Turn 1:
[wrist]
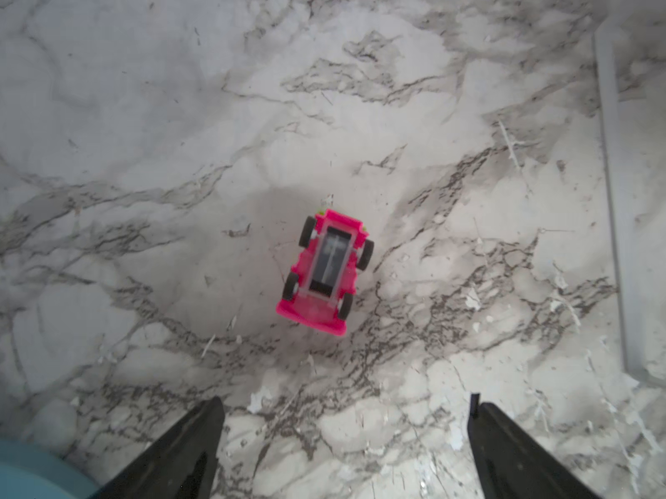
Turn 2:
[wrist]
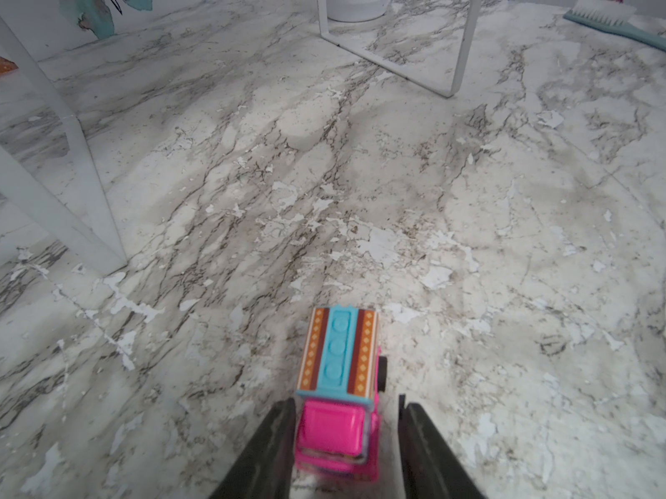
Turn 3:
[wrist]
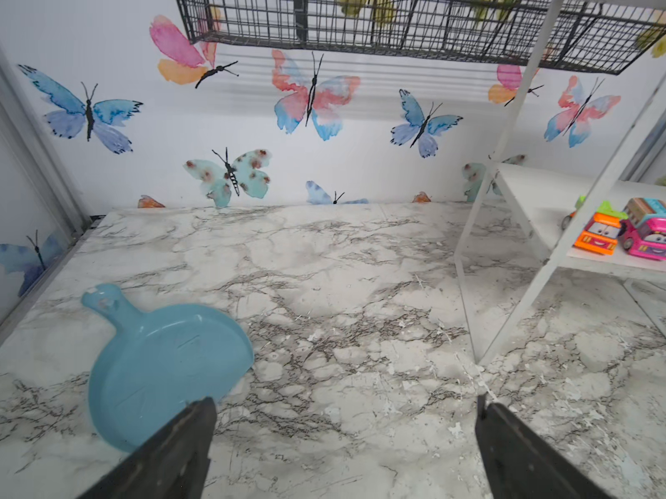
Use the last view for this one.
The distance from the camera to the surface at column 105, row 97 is 0.434 m.
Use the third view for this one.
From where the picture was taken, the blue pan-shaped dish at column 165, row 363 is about 0.307 m away.
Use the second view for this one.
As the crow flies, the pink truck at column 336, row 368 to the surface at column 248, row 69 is 0.324 m.
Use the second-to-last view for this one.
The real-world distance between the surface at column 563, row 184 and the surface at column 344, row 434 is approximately 0.203 m.
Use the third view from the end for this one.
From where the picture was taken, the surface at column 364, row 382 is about 0.140 m away.
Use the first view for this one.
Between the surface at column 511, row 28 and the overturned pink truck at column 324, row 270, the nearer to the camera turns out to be the overturned pink truck at column 324, row 270.
